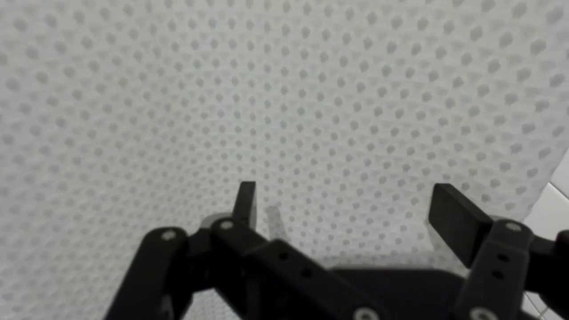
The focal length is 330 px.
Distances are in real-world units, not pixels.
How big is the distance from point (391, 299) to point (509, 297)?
2.6 centimetres

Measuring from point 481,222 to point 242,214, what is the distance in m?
0.091

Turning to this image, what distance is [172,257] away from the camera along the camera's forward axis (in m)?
0.097

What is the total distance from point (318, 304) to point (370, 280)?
0.083 ft

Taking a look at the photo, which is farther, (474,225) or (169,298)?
(474,225)

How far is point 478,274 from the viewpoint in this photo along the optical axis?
85 mm

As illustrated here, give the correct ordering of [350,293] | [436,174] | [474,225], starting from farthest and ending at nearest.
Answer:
[436,174], [474,225], [350,293]

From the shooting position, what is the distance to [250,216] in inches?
5.04

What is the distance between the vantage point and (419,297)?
3.35 inches

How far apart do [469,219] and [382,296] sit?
0.218 ft

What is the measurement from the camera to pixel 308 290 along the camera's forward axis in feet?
0.256

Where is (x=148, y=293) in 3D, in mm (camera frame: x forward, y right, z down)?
(83, -35, 34)

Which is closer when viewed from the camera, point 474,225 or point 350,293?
point 350,293

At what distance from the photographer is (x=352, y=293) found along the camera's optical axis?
75 mm

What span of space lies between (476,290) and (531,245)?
54 mm

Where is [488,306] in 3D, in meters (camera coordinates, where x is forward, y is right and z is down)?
(0.072, 0.045, 0.032)

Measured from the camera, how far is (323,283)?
0.263 ft

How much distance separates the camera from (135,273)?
0.296 feet

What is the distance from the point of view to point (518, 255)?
0.305ft

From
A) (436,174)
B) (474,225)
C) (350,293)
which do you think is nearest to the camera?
(350,293)

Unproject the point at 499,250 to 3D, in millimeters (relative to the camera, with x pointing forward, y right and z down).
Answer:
(96, 63, 26)

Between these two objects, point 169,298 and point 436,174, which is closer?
point 169,298
